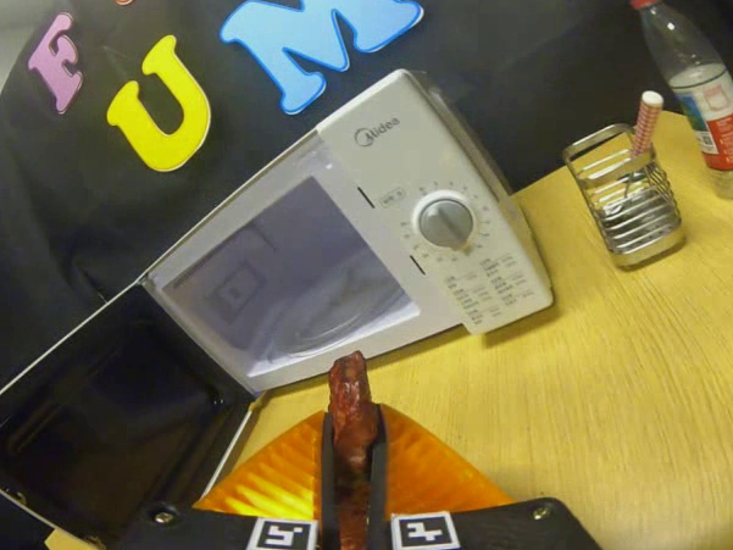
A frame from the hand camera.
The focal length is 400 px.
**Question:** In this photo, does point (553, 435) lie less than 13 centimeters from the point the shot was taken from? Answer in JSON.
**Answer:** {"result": false}

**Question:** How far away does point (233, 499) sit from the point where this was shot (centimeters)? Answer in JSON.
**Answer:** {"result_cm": 8}

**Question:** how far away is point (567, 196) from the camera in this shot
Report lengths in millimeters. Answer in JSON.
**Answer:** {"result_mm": 438}

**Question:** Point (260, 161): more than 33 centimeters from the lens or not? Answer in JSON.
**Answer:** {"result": true}

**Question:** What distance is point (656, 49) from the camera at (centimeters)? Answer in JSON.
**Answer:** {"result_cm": 21}

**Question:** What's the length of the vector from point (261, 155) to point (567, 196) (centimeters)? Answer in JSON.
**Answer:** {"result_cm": 56}

